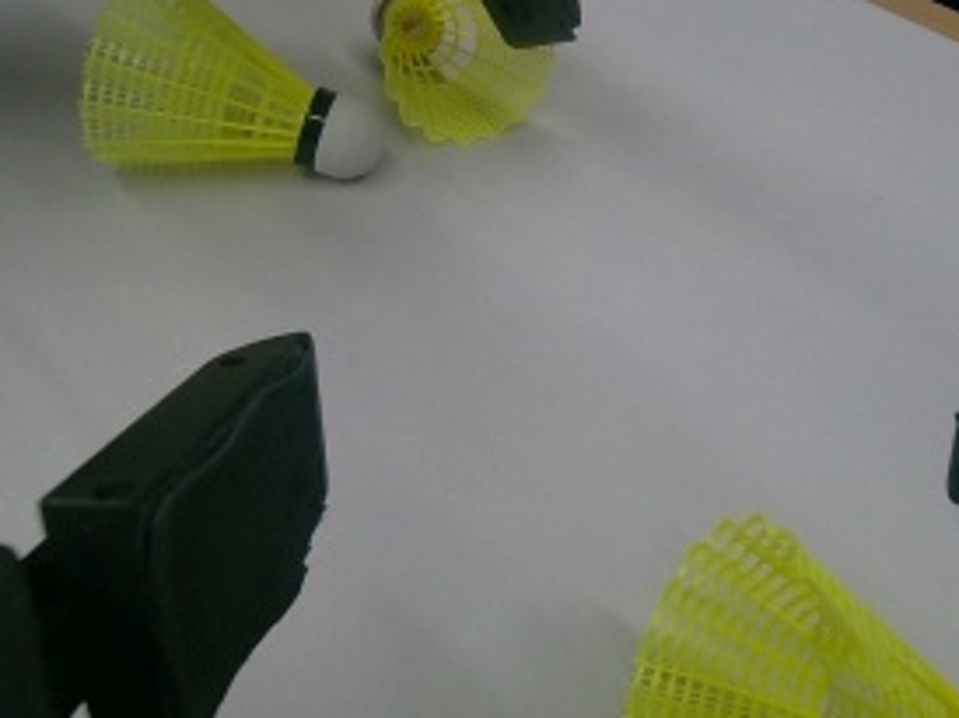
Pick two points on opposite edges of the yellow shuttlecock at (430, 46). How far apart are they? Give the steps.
Real size ≈ 6.8 cm
Edges: (380, 4), (520, 121)
Size in pixels = √((520 - 380)² + (121 - 4)²) = 182 px
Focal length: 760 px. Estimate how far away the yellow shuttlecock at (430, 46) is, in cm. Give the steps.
Depth = focal length × real size / size in pixels = 760 × 6.8 / 182 = 28.4 cm
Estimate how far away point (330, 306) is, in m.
0.215
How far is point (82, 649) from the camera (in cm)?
6.0
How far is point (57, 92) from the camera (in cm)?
27.0
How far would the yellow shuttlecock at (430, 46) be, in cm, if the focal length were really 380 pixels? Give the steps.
Depth = focal length × real size / size in pixels = 380 × 6.8 / 182 = 14.2 cm
